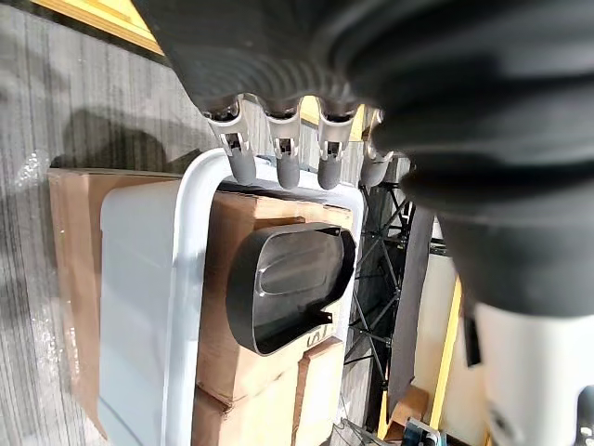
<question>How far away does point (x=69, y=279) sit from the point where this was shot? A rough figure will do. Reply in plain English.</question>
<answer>About 56 cm.</answer>
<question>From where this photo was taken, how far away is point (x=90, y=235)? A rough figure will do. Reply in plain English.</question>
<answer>I'd estimate 46 cm.</answer>
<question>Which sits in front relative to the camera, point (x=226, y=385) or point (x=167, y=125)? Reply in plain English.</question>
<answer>That would be point (x=226, y=385).</answer>
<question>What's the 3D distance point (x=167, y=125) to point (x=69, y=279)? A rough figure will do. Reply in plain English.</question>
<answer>I'd say 43 cm.</answer>
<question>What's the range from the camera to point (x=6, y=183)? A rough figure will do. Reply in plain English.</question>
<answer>50 cm from the camera.</answer>
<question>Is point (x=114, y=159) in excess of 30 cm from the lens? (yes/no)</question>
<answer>Yes.</answer>
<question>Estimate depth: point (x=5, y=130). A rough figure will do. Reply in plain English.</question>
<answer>Estimated at 49 cm.</answer>
